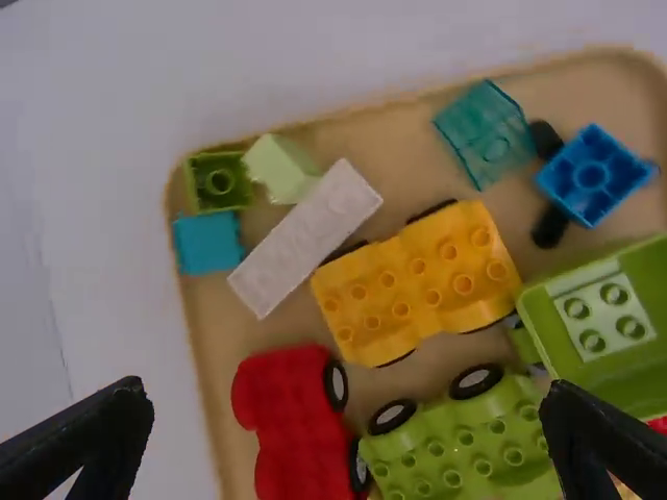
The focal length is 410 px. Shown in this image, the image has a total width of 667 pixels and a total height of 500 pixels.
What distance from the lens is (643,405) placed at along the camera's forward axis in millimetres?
164

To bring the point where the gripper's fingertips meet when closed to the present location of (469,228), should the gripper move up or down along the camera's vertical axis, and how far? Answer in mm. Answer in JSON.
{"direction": "up", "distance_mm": 46}

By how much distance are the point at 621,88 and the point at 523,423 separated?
0.16m

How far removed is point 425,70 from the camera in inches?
8.25

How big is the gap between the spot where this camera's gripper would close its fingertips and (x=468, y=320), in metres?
0.11

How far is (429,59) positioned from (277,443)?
22.4 centimetres

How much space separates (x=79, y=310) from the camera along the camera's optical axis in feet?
0.96

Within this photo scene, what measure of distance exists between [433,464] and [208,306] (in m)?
0.16

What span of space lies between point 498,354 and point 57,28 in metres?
0.35

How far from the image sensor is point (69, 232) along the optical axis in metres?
0.29

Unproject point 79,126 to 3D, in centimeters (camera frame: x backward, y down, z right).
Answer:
(-27.6, -8.7, -18.0)

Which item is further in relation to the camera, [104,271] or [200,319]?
[104,271]

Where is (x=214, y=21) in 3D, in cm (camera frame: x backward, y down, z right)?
(-24.0, -13.9, -7.6)

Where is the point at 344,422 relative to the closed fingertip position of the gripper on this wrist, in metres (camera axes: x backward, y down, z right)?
(-0.148, 0.066, 0.001)

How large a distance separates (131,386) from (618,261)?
0.18 metres

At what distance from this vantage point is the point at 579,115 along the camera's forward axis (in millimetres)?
191

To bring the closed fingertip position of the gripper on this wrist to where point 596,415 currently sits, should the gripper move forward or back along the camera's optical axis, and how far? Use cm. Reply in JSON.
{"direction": "back", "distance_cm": 2.0}

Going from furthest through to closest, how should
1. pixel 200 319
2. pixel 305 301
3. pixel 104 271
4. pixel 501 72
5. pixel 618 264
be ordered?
pixel 104 271, pixel 200 319, pixel 305 301, pixel 501 72, pixel 618 264

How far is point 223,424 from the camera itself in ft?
0.88

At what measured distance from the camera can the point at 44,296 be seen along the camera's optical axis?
302 millimetres

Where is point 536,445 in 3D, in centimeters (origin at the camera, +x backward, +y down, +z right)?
(-18.9, 9.0, 9.1)

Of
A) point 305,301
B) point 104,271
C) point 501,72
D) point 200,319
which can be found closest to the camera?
point 501,72

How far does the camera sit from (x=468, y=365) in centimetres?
21.9

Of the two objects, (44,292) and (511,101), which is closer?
(511,101)

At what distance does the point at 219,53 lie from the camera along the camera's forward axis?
241mm

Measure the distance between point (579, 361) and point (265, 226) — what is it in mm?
176

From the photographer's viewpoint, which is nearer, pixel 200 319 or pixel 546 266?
pixel 546 266
